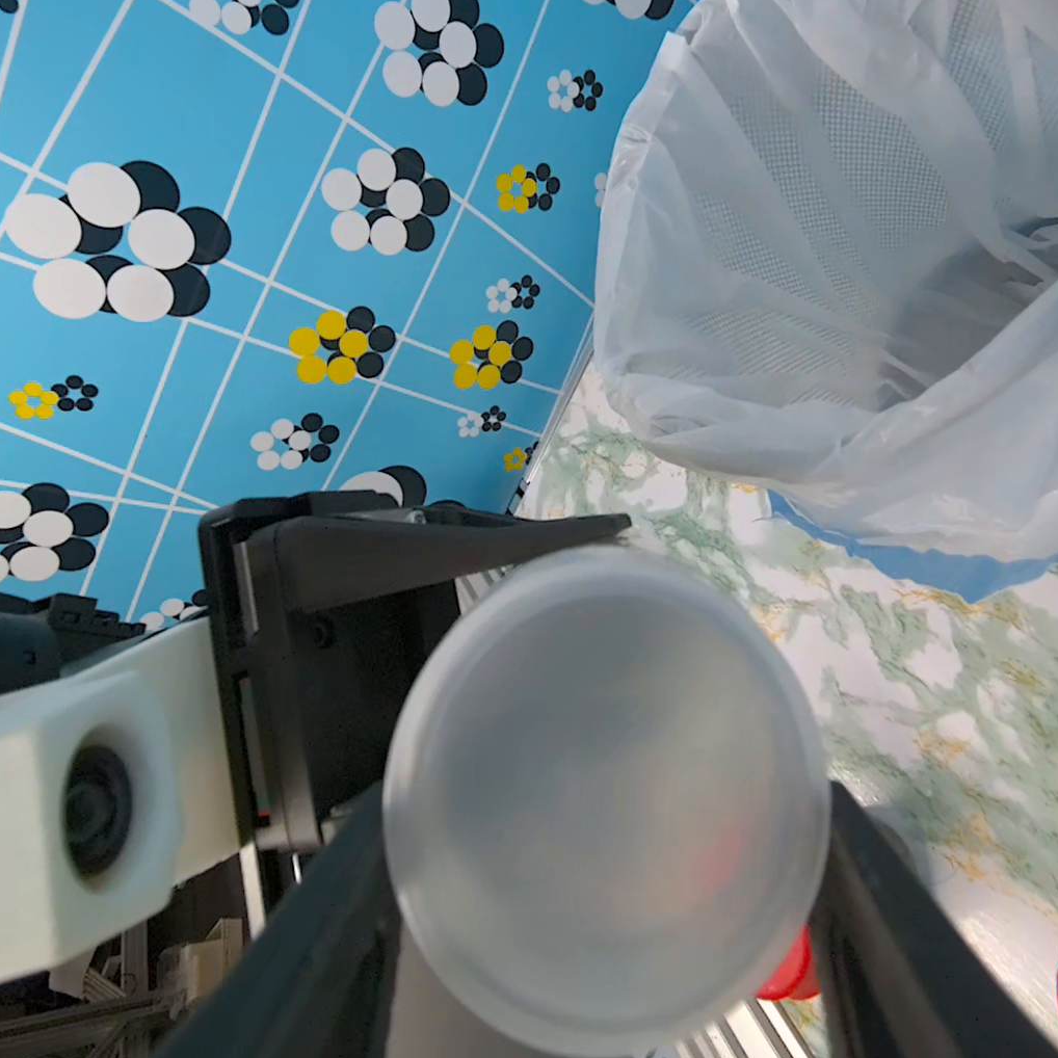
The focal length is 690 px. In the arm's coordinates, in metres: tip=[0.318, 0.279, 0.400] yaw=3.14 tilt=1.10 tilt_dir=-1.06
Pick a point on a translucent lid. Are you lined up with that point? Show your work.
Translucent lid: at (609, 798)
Going straight down, the gripper lands at: (590, 821)
Offset right in the image ≈ 0.010 m
Offset up in the image ≈ 0.003 m
Image right, in the arm's axes = (cos(yaw), sin(yaw)) = (cos(3.14), sin(3.14)) = (-1.000, 0.002)
Image up, in the arm's axes = (-sin(yaw), cos(yaw)) = (-0.002, -1.000)
Move = offset right × image right + offset up × image up = 0.010 × (-1.000, 0.002) + 0.003 × (-0.002, -1.000) = (-0.010, -0.003) m
Target = tip + move = (0.318, 0.279) + (-0.010, -0.003) = (0.308, 0.276) m
Length of the move = √((-0.010)² + (-0.003)²) = 0.010 m
Lined up (within 0.02 m)? 0.010 < 0.02, so yes
